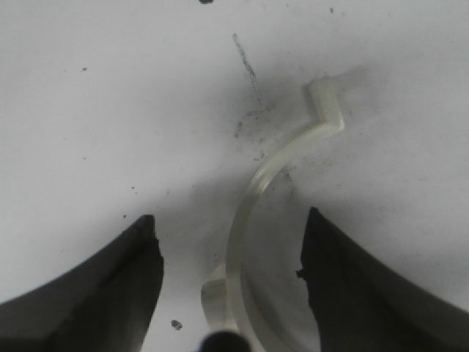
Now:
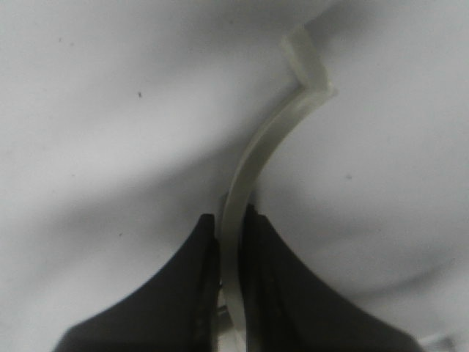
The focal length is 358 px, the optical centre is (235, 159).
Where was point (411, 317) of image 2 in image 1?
out of view
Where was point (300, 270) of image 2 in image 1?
on the gripper
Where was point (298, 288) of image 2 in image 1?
on the gripper
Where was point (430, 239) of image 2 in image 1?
out of view
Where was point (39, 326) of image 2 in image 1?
out of view
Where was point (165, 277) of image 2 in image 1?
on the gripper
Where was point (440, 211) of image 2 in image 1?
out of view
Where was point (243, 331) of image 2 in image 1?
out of view
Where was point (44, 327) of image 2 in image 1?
out of view
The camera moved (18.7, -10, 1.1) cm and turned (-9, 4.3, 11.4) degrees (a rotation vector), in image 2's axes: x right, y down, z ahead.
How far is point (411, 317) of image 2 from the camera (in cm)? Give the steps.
Same point in image 1: out of view, so can't triangulate
Depth ≈ 13.5 cm
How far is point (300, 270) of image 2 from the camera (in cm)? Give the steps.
Same point in image 1: it moves with the camera, so can't triangulate
Depth ≈ 8.6 cm
